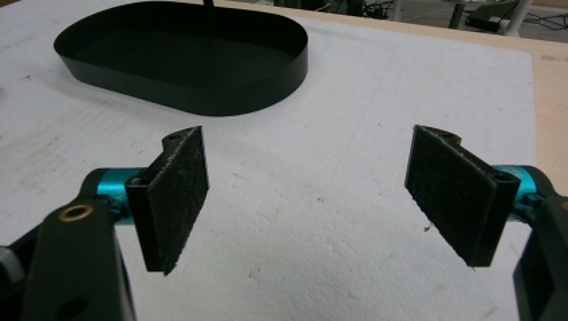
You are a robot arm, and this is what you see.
If you stretched a string from the point at [82, 154] straight to the point at [48, 288], how long would it be? No need to be exact.

23 cm

Of the point at [461, 36] and the point at [82, 154], which is a longer way from the camera?

The point at [461, 36]

Find the depth of the point at [537, 285]. No need to be exact.

6 cm

Distance of the point at [48, 288] from the lens? No need to be exact.

5 cm

The point at [139, 293] is how far from the camera? No need to be exact.

16 cm

Estimate how far from the lens the point at [485, 110] is. No need to be exact.

24 cm

what depth is the point at [465, 138] at
No need to be exact.

22 cm

Give me the direct distance from the point at [485, 110] to the point at [139, 293]. No need to be exact.

28 cm

